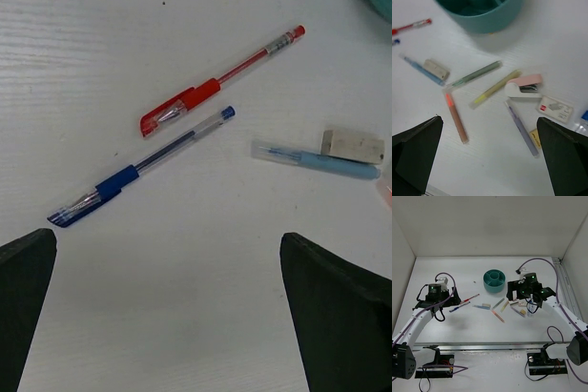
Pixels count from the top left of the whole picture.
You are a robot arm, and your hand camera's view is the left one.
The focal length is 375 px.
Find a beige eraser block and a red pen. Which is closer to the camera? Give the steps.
Beige eraser block: pixel (353, 143), depth ≈ 29.7 cm
Red pen: pixel (221, 80), depth ≈ 26.6 cm
Compare the depths: 26.6 < 29.7
Closer to the camera: red pen
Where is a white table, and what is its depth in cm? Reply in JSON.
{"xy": [22, 57], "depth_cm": 23.2}
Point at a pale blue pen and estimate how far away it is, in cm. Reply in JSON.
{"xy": [316, 161], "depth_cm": 29.1}
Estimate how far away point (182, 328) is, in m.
0.281
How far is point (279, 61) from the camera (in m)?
0.283
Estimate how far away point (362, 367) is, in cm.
8.2
